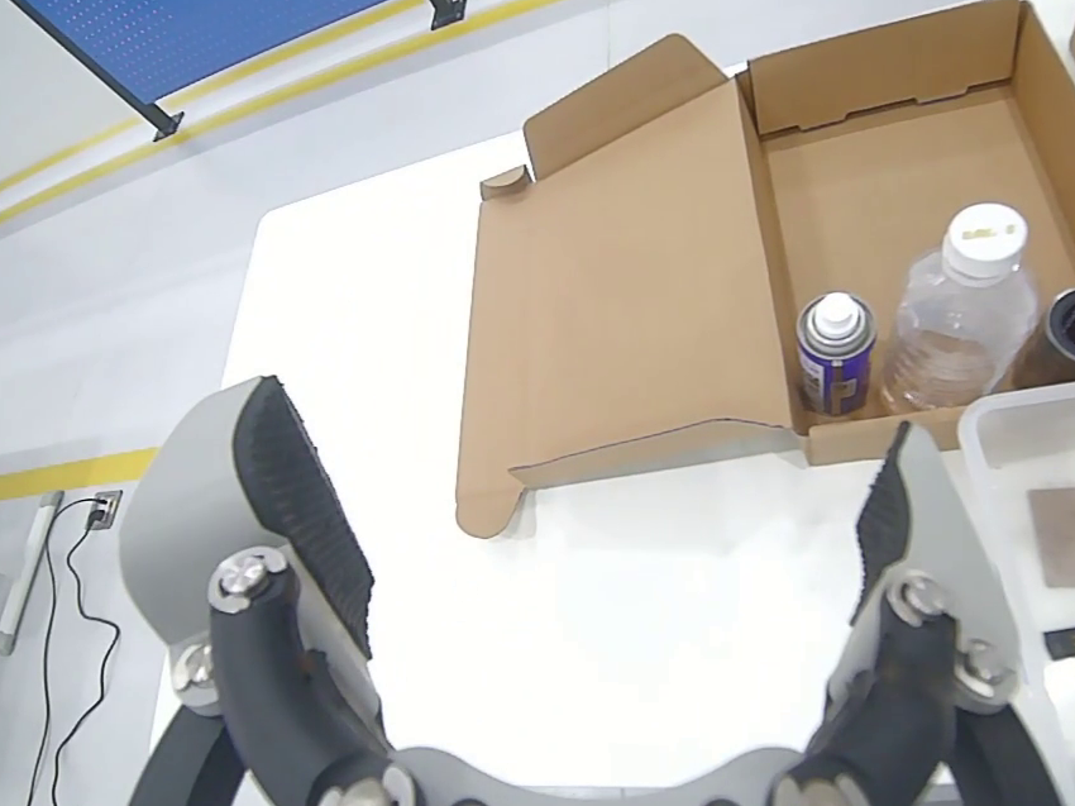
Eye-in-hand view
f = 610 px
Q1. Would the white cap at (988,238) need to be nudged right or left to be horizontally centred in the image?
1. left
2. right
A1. 1.

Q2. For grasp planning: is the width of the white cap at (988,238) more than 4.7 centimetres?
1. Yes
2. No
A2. 2.

